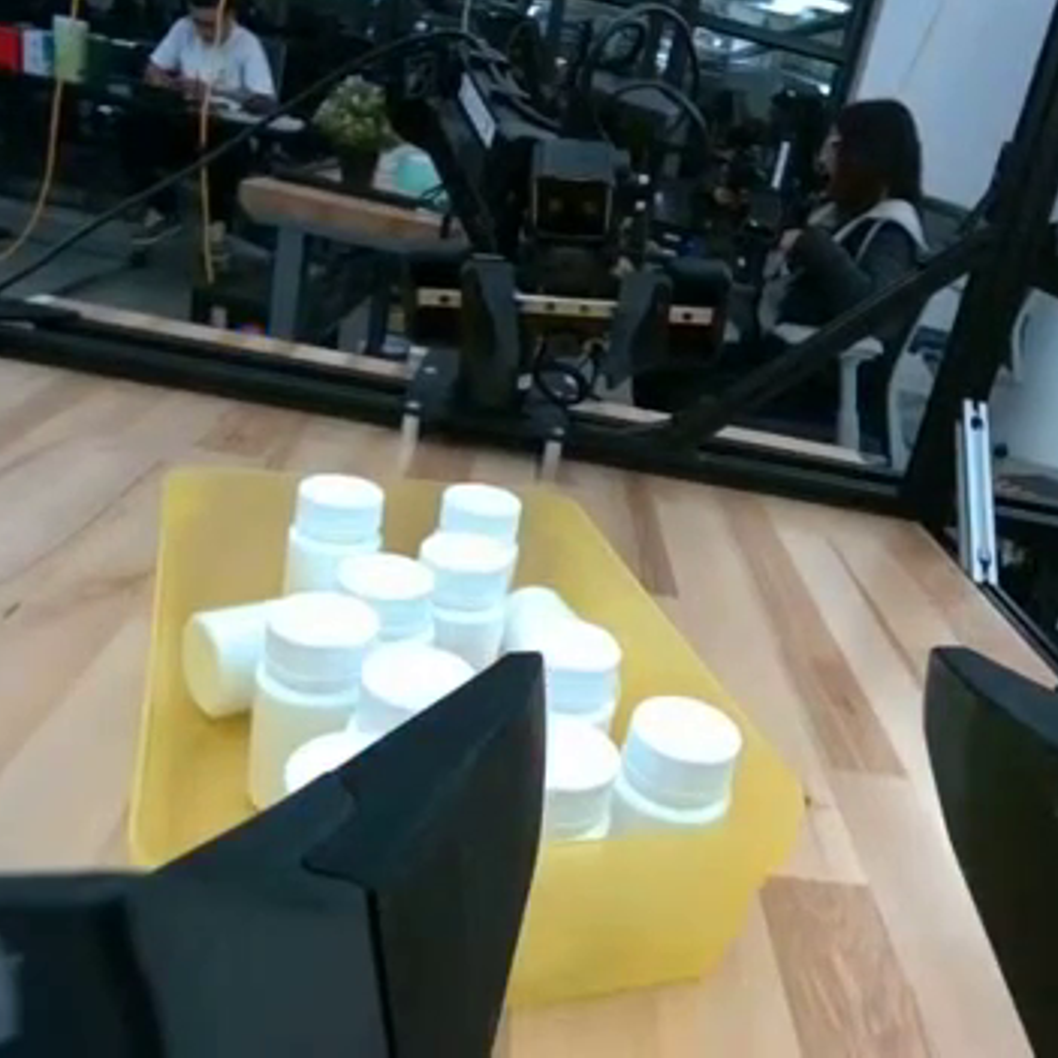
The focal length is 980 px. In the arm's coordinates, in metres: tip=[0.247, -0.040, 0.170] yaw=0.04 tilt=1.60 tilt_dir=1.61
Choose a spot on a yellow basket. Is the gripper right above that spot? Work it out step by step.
Yellow basket: at (640, 896)
Where the gripper would land: below the picture
Offset right in the picture ≈ 0.015 m
Offset up in the picture ≈ 0.129 m
Picture right, in the arm's axes = (cos(yaw), sin(yaw)) = (cos(0.04), sin(0.04)) = (0.999, 0.040)
Picture up, in the arm's axes = (-sin(yaw), cos(yaw)) = (-0.040, 0.999)
Move = offset right × picture right + offset up × picture up = 0.015 × (0.999, 0.040) + 0.129 × (-0.040, 0.999) = (0.010, 0.129) m
Goal = tip + move = (0.247, -0.040) + (0.010, 0.129) = (0.257, 0.089) m
Length of the move = √(0.010² + 0.129²) = 0.129 m
Lined up (within 0.02 m)? 0.129 ≥ 0.02, so no
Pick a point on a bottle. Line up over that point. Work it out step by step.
Bottle: at (682, 743)
Where the gripper would land: below the picture
Offset right in the picture ≈ 0.022 m
Offset up in the picture ≈ 0.166 m
Picture right, in the arm's axes = (cos(yaw), sin(yaw)) = (cos(0.04), sin(0.04)) = (0.999, 0.040)
Picture up, in the arm's axes = (-sin(yaw), cos(yaw)) = (-0.040, 0.999)
Move = offset right × picture right + offset up × picture up = 0.022 × (0.999, 0.040) + 0.166 × (-0.040, 0.999) = (0.015, 0.167) m
Goal = tip + move = (0.247, -0.040) + (0.015, 0.167) = (0.262, 0.127) m
Length of the move = √(0.015² + 0.167²) = 0.168 m
Lined up to begin with (within 0.02 m)? 0.168 ≥ 0.02, so no
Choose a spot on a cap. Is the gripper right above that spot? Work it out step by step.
Cap: at (339, 501)
Where the gripper would land: below the picture
Offset right in the picture ≈ -0.125 m
Offset up in the picture ≈ 0.294 m
Picture right, in the arm's axes = (cos(yaw), sin(yaw)) = (cos(0.04), sin(0.04)) = (0.999, 0.040)
Picture up, in the arm's axes = (-sin(yaw), cos(yaw)) = (-0.040, 0.999)
Move = offset right × picture right + offset up × picture up = -0.125 × (0.999, 0.040) + 0.294 × (-0.040, 0.999) = (-0.137, 0.289) m
Goal = tip + move = (0.247, -0.040) + (-0.137, 0.289) = (0.110, 0.249) m
Length of the move = √((-0.137)² + 0.289²) = 0.320 m
Lined up (within 0.02 m)? 0.320 ≥ 0.02, so no
